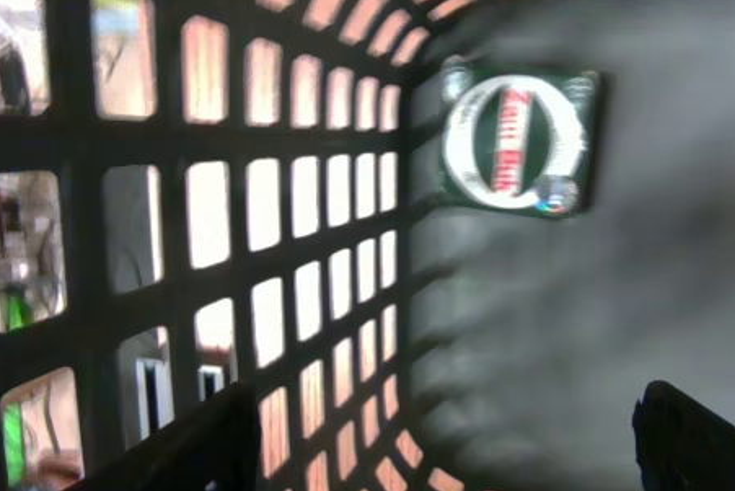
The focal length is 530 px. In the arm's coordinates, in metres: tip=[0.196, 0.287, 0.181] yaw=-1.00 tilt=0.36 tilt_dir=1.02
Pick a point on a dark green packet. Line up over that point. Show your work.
Dark green packet: pixel (520, 132)
Spot straight below the gripper: (496, 251)
Offset right in the image ~ 0.010 m
Offset up in the image ~ 0.055 m
Image right, in the arm's axes = (cos(yaw), sin(yaw)) = (cos(-1.00), sin(-1.00)) = (0.540, -0.841)
Image up, in the arm's axes = (-sin(yaw), cos(yaw)) = (0.841, 0.540)
Move = offset right * image right + offset up * image up = 0.010 * (0.540, -0.841) + 0.055 * (0.841, 0.540) = (0.052, 0.021) m
Goal = tip + move = (0.196, 0.287) + (0.052, 0.021) = (0.248, 0.308) m
Distance to move = sqrt(0.052**2 + 0.021**2) = 0.056 m
Lined up to begin with (within 0.02 m)? 0.056 >= 0.02, so no
